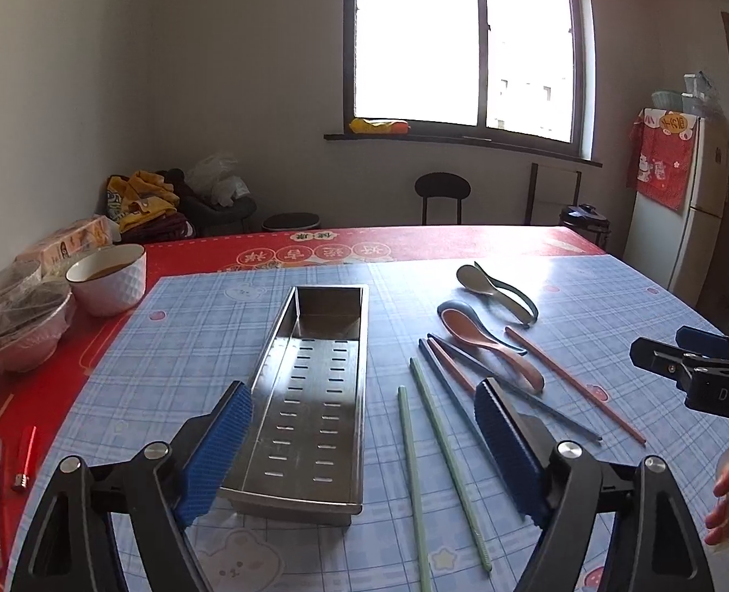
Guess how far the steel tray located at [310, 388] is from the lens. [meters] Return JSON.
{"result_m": 0.309}
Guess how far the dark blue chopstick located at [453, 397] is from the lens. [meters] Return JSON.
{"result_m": 0.296}
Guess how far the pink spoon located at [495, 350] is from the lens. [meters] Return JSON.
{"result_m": 0.335}
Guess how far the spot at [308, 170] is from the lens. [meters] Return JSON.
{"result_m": 1.332}
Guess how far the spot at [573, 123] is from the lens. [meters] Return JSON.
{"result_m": 1.499}
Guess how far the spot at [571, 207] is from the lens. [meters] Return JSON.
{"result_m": 1.373}
